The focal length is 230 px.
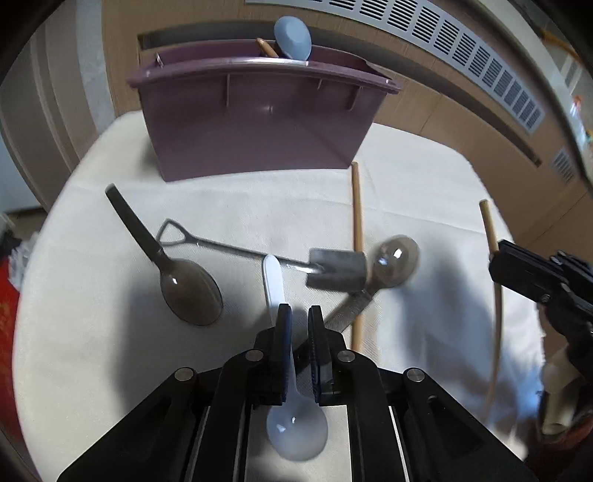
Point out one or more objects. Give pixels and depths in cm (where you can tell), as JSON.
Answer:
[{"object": "blue spoon", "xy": [292, 37]}, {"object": "white plastic spoon", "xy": [273, 282], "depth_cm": 14.2}, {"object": "shovel-shaped metal spoon", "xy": [334, 272], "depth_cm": 15.3}, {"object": "purple caddy", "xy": [259, 122], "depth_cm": 14.1}, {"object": "brown translucent spoon", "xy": [192, 289], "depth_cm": 12.6}]

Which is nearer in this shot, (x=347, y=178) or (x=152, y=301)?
(x=152, y=301)

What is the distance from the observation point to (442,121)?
0.279 metres

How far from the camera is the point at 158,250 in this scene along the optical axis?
13.4 centimetres

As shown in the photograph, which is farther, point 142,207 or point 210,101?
point 142,207

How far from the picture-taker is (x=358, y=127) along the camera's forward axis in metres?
0.164

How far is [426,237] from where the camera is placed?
19.0 centimetres

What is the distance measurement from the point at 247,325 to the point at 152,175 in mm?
154

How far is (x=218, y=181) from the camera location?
6.88 inches

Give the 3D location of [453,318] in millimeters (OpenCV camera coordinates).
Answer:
(131, 57, 153)

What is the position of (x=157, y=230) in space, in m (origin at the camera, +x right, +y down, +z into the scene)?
(-0.101, -0.015, 0.142)

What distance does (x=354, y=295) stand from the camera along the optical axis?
0.147 m

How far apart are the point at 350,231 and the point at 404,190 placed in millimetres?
96

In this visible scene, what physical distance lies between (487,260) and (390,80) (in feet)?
0.720

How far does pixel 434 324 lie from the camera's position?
0.147 meters

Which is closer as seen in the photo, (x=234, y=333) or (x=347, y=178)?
(x=234, y=333)

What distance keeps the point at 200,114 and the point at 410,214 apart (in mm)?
198

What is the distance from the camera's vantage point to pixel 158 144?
0.129m
